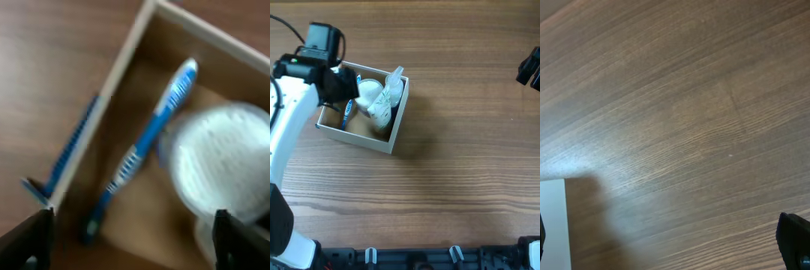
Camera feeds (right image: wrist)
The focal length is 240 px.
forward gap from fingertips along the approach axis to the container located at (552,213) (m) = 0.235
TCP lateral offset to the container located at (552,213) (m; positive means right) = -0.190
